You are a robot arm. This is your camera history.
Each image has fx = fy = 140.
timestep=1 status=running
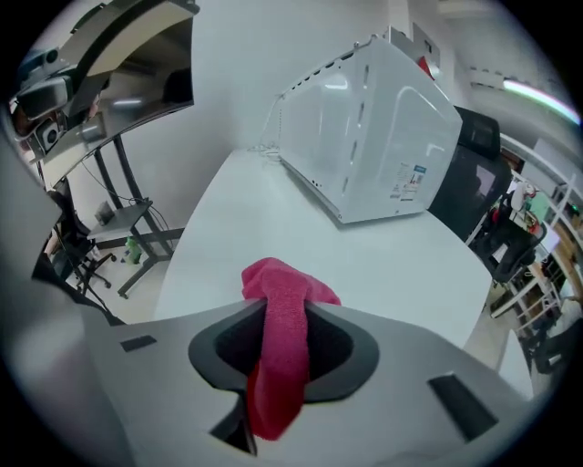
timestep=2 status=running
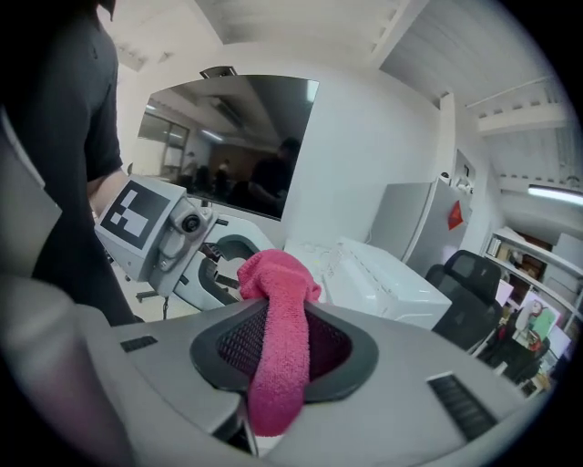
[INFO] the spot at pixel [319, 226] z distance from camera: 1189 mm
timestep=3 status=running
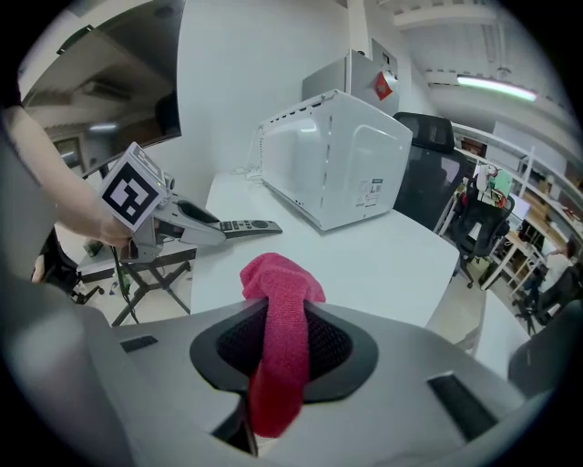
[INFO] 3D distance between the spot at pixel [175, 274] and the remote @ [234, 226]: 1218 mm
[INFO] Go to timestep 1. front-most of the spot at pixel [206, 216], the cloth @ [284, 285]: The cloth @ [284, 285]
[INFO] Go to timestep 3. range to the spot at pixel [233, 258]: 228 mm
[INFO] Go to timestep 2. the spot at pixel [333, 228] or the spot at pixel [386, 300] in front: The spot at pixel [386, 300]
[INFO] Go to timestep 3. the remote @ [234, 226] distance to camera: 249 mm
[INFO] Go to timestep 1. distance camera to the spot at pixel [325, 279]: 149 mm
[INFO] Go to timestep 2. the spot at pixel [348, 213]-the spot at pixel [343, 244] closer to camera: The spot at pixel [343, 244]
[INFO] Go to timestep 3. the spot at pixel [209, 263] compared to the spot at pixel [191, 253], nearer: The spot at pixel [209, 263]
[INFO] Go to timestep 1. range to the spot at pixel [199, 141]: 760 mm
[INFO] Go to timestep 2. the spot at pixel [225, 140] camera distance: 531 mm
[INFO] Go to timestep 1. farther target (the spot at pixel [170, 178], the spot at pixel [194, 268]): The spot at pixel [170, 178]
